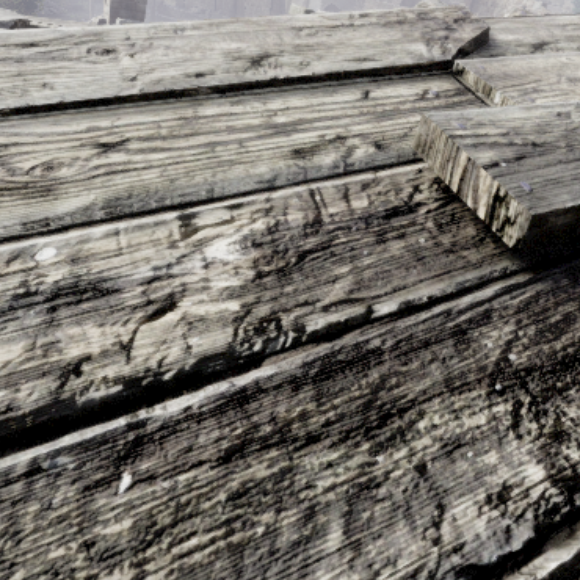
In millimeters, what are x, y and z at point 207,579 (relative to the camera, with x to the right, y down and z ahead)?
(-132, 486, 963)

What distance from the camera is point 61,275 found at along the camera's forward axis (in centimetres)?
136

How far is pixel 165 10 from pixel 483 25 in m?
66.0

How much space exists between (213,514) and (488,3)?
145 feet

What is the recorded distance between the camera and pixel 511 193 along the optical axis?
4.46ft

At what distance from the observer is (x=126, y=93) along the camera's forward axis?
1.86m

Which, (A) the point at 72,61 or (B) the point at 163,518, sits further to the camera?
(A) the point at 72,61

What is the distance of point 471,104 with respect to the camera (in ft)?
6.88

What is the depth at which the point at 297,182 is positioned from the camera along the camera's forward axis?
1656 millimetres

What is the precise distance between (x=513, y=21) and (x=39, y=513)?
3.32 m

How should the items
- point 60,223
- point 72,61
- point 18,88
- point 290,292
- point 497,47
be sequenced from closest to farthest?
point 290,292 → point 60,223 → point 18,88 → point 72,61 → point 497,47

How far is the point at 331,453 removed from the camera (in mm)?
1101

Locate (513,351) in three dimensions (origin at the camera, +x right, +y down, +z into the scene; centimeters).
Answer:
(59, 16, 128)

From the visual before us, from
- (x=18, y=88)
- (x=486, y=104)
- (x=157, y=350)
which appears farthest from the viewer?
(x=486, y=104)

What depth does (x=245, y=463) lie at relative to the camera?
1.08 m

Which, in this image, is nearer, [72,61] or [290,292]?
[290,292]

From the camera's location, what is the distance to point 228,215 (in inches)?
60.4

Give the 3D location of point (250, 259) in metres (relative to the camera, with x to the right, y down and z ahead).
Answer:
(-0.11, -0.09, 1.43)

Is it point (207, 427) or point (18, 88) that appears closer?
point (207, 427)

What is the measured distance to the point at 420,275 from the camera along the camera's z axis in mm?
1429

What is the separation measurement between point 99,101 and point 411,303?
1.33m

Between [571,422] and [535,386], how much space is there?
11 centimetres

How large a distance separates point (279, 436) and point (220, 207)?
73 centimetres
